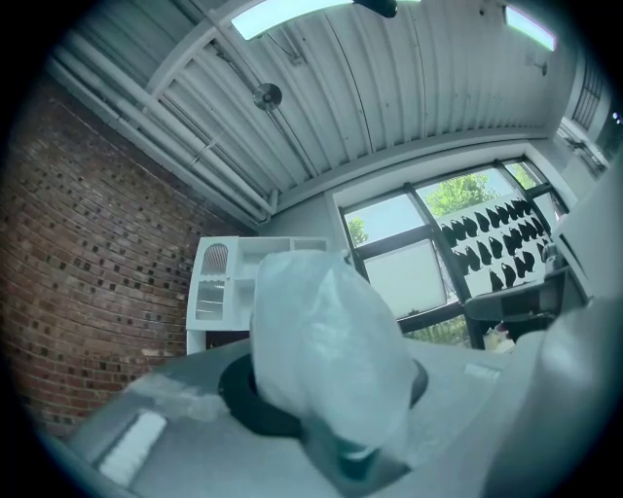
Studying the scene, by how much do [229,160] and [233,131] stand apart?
329 millimetres

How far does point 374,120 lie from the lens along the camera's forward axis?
1154 millimetres

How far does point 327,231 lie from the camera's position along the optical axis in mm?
1496

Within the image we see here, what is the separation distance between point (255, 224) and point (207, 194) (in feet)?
2.22

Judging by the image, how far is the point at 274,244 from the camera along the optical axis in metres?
1.14

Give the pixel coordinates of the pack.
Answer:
(326, 355)

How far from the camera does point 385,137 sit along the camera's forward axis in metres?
1.31

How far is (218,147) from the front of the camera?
119.2 centimetres

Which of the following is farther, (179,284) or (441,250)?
(441,250)

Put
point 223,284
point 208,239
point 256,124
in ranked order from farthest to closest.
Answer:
point 256,124 → point 208,239 → point 223,284

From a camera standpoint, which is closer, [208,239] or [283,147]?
[208,239]

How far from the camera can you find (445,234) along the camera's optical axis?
4.038ft

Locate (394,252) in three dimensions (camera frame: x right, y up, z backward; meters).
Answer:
(0.884, -0.014, -1.507)

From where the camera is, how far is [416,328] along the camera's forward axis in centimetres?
109.6

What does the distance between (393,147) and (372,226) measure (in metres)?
1.00

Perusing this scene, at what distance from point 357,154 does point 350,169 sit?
0.24 meters

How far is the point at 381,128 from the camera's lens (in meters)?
1.24

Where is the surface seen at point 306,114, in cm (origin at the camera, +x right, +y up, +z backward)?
(-7.9, 128.2, -107.8)
